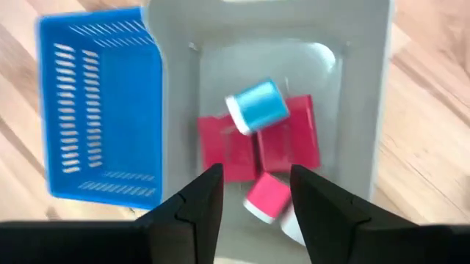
If the robot picked up the blue roll, which horizontal direction would it need to carry it to reach the grey tray near 367,110?
Answer:
Right
Based on this camera view, which vertical direction (up or down) moves the gripper toward the blue roll?
Answer:
Up
